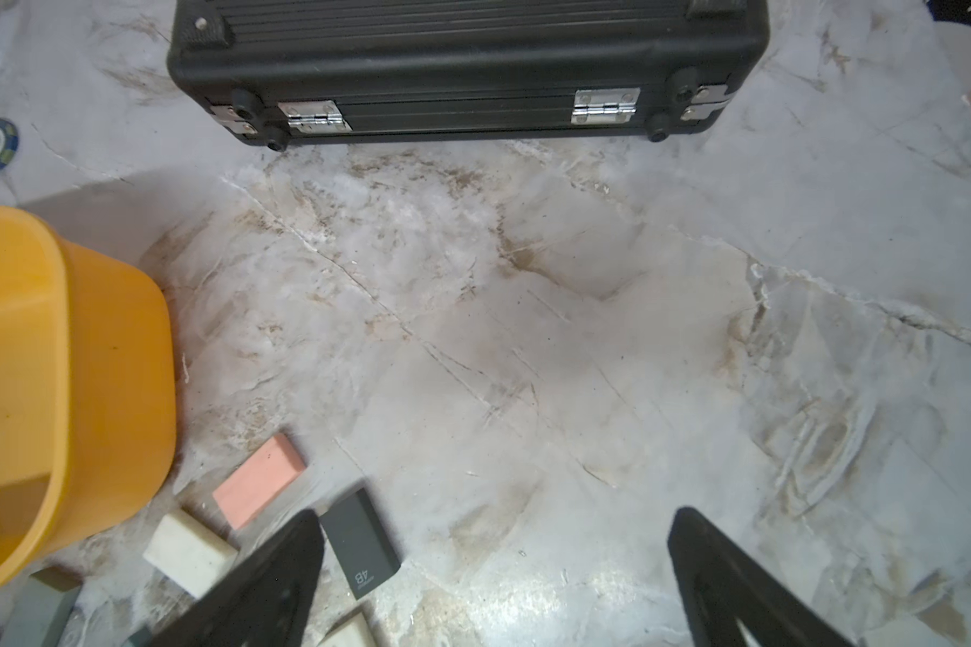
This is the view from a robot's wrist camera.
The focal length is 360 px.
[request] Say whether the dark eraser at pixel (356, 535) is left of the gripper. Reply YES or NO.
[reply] YES
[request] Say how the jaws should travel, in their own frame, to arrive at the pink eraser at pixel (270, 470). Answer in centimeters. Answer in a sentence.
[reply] The hand-frame displacement from the fingertips to the pink eraser at pixel (270, 470) is 12.7cm left, 7.0cm down and 8.2cm forward.
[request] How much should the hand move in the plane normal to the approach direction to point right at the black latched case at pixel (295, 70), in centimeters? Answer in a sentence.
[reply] The in-plane displacement from the gripper axis to the black latched case at pixel (295, 70) amounts to 10.2cm left and 11.1cm up.
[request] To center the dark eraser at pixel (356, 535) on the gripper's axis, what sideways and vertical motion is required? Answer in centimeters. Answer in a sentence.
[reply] The alignment correction needed for the dark eraser at pixel (356, 535) in the gripper's frame is 7.5cm left and 9.1cm down.
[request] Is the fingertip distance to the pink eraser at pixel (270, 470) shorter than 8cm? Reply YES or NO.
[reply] NO
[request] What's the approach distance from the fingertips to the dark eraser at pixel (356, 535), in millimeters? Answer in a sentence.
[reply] For the fingertips to be even with the dark eraser at pixel (356, 535), the arm must advance 61mm.
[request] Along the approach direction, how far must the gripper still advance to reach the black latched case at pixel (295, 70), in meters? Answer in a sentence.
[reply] The gripper's remaining advance to be level with the black latched case at pixel (295, 70) is 0.150m.
